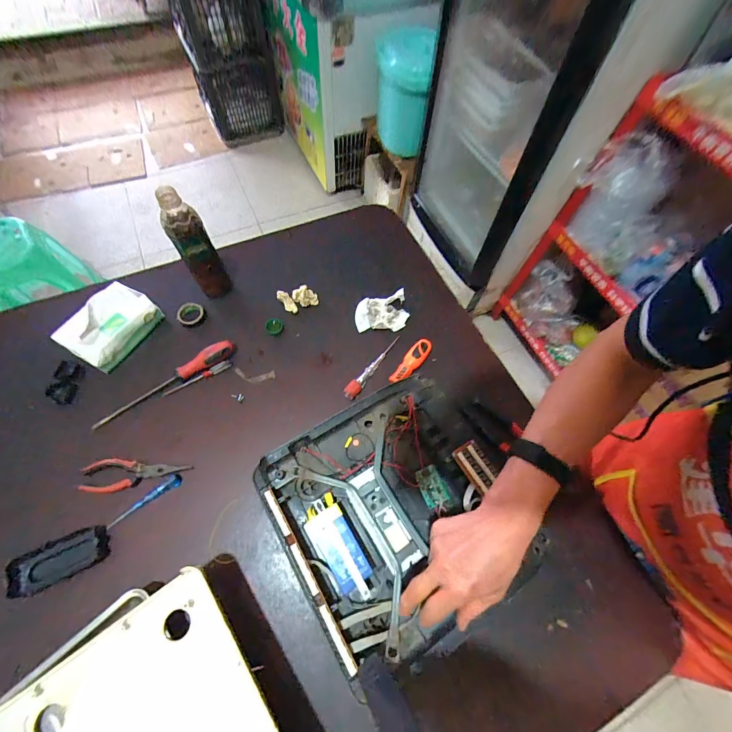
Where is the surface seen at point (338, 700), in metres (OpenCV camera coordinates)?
(-0.035, 0.423, 0.425)

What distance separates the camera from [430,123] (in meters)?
1.410

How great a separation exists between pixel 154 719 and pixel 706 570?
629mm

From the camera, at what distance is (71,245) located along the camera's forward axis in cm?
181.4

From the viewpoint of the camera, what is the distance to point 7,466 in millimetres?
516

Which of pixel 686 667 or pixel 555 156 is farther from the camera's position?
pixel 555 156

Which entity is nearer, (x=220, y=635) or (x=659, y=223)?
(x=220, y=635)

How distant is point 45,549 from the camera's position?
1.558 feet

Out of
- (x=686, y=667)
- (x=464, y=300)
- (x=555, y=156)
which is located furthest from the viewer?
(x=464, y=300)

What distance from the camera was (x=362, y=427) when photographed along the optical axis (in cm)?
53.3

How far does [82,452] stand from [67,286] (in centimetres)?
115.2

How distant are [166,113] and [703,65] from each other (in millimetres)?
2500

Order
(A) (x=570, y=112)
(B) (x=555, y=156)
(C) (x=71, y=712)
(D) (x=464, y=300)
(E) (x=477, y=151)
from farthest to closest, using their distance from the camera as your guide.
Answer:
(D) (x=464, y=300), (E) (x=477, y=151), (B) (x=555, y=156), (A) (x=570, y=112), (C) (x=71, y=712)

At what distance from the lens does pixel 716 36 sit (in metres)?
0.737

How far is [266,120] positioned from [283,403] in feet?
6.776

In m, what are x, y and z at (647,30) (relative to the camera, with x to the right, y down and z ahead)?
(0.603, -0.718, 0.720)

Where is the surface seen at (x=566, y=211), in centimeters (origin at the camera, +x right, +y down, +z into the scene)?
(66.0, -50.6, 110.1)

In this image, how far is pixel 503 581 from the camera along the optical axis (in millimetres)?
346

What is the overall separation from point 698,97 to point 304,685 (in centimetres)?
135.3

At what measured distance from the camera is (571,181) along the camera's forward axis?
1.010 meters

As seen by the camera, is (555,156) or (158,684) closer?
(158,684)

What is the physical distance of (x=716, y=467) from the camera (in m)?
0.356

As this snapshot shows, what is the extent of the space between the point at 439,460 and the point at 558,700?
0.335m
